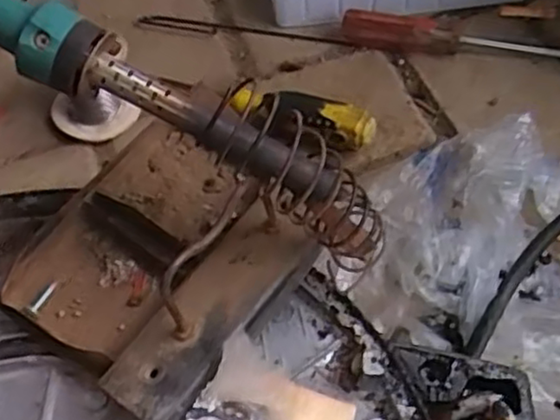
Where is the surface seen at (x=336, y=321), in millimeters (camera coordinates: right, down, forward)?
(24, 47, 291)

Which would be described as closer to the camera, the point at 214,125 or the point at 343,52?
the point at 214,125

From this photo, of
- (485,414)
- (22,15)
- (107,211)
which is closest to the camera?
(22,15)

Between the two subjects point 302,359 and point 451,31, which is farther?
point 451,31

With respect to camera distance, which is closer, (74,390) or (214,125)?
(214,125)

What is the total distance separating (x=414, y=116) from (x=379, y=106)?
0.90 inches

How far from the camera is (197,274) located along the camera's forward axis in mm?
279

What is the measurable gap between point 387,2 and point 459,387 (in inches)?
11.31

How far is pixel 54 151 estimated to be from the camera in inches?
17.41

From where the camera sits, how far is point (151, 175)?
1.041 ft

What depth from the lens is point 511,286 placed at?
333 millimetres

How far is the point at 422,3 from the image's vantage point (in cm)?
47.1

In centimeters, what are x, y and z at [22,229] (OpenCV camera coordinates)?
(-11.9, 0.9, 32.8)

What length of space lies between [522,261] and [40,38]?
0.237 meters

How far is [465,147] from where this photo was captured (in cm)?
33.5

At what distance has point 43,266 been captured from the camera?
305mm

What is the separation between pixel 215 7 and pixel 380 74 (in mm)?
140

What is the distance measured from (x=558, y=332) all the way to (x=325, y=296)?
0.387 ft

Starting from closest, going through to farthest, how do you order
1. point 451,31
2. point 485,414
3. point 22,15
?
point 22,15, point 485,414, point 451,31

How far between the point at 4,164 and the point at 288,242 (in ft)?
0.769

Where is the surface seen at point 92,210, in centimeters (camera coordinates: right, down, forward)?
(-8.2, 0.0, 30.8)

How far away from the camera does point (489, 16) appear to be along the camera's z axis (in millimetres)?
471

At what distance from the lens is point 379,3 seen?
1.551ft
